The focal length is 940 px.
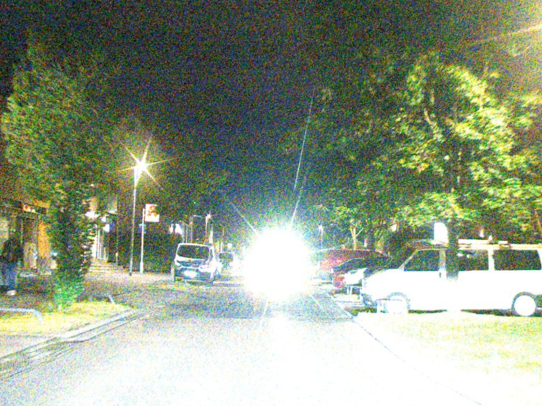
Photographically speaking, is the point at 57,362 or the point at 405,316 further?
the point at 405,316

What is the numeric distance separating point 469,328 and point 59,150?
9.42 m

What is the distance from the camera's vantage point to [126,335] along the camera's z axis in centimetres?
1771

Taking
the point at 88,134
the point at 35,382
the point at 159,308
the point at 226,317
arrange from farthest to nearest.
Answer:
the point at 159,308
the point at 226,317
the point at 88,134
the point at 35,382

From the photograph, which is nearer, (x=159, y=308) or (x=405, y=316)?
(x=405, y=316)

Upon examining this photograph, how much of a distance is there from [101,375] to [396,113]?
1608cm

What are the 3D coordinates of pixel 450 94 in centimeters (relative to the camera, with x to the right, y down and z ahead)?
(443, -256, 2310)

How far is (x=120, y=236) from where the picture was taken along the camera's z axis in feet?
236

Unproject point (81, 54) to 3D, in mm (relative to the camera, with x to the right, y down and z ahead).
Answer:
(-4218, -3152, 21283)

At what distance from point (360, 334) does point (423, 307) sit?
18.3 ft

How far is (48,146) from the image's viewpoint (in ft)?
67.0

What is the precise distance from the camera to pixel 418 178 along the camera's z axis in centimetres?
2275

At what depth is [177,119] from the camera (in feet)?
135

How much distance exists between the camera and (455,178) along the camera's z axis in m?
22.6

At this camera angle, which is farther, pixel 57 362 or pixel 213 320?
pixel 213 320

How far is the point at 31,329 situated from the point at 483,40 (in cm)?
1162

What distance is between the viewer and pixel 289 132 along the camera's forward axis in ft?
76.8

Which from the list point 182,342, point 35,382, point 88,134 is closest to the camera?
point 35,382

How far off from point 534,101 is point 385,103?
497 cm

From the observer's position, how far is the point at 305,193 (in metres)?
67.9

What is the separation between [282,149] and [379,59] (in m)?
4.26

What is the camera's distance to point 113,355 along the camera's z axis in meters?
14.0

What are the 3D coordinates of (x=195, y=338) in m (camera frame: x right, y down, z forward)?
(-1.39, 2.38, 17.16)
